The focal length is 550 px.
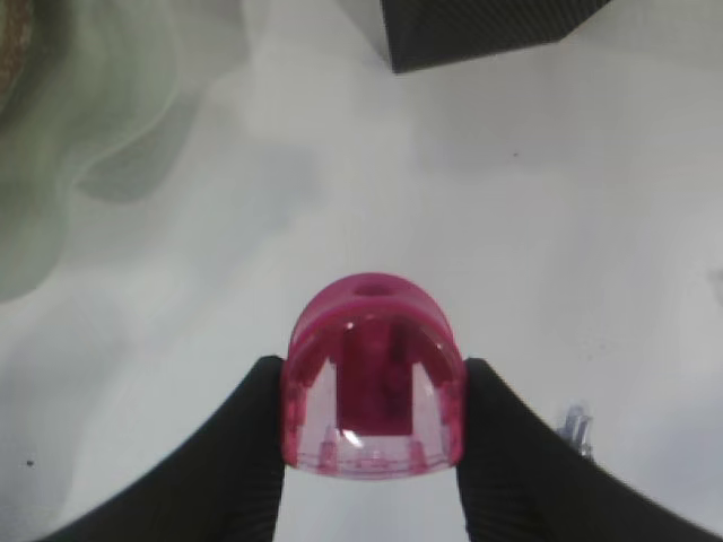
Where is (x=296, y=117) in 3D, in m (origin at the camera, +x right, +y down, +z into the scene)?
(-0.027, -0.055, 0.226)

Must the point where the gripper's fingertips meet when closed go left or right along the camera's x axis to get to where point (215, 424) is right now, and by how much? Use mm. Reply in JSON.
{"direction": "left", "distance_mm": 26}

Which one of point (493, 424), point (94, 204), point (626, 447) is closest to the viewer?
point (493, 424)

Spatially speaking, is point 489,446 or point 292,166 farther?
point 292,166

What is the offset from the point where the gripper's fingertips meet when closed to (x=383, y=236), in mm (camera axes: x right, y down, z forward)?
(7, -39, 110)

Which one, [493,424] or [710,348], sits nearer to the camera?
[493,424]

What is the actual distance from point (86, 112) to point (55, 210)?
40 mm

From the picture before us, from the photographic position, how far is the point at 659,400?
0.243 m

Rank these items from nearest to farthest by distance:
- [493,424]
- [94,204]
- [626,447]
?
1. [493,424]
2. [94,204]
3. [626,447]

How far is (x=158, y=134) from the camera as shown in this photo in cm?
22.2

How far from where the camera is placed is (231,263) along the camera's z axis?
8.92 inches

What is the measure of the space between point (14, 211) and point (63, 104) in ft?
0.152

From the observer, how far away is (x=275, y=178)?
8.91 inches

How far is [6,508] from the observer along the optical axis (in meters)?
0.223

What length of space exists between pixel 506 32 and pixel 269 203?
11.0 centimetres

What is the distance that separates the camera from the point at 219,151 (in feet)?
0.736

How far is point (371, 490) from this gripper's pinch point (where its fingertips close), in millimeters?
133

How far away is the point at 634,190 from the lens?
0.779 ft

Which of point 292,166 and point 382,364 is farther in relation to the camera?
point 292,166

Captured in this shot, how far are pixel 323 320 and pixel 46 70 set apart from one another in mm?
183

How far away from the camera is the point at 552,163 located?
23.4 cm

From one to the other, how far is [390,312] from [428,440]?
0.029m

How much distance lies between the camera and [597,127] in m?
0.235

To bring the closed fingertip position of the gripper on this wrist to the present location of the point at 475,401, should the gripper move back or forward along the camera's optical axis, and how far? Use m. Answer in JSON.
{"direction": "back", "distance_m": 0.021}

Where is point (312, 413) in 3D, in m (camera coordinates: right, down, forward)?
(-0.009, 0.031, 0.106)

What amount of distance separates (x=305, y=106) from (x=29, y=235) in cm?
12.0

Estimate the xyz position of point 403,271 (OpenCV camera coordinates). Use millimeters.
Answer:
(17, 8, 232)
